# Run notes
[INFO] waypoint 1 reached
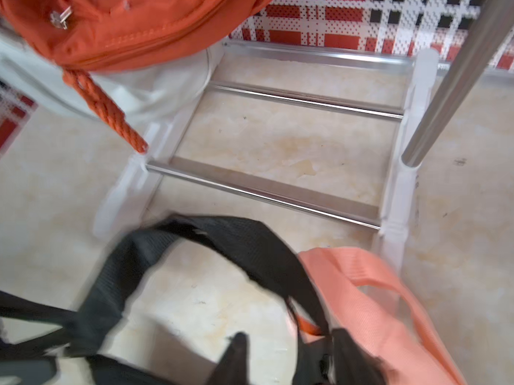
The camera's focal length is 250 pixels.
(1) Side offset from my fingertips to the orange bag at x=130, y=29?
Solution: From here, 11.9 centimeters to the left.
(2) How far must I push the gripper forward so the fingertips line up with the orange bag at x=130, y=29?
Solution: Close to 15.6 centimeters.
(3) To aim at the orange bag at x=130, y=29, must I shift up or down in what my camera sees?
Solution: Up, in the camera frame.
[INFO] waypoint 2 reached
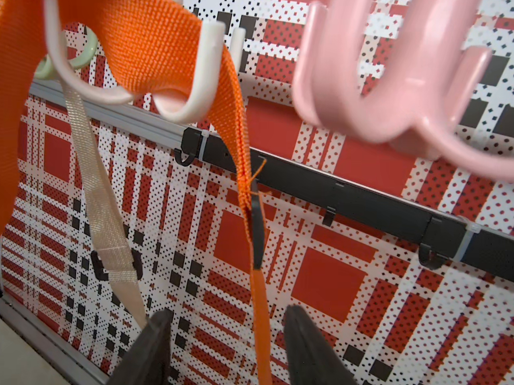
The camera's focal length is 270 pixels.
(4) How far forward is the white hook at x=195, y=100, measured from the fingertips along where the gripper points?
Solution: 3.4 centimeters from the fingertips.
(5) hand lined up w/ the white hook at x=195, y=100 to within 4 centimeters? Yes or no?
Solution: No.
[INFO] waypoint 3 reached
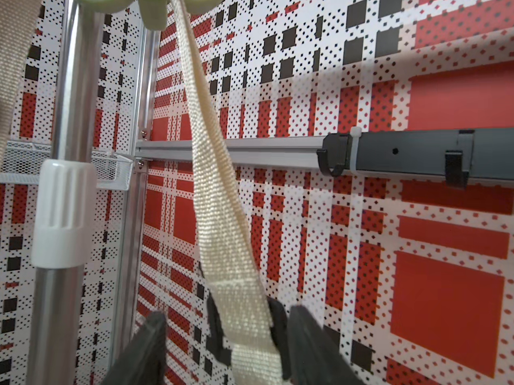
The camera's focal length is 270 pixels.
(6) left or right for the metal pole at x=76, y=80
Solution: The answer is left.
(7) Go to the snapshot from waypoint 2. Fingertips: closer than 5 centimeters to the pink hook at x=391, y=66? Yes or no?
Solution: No.
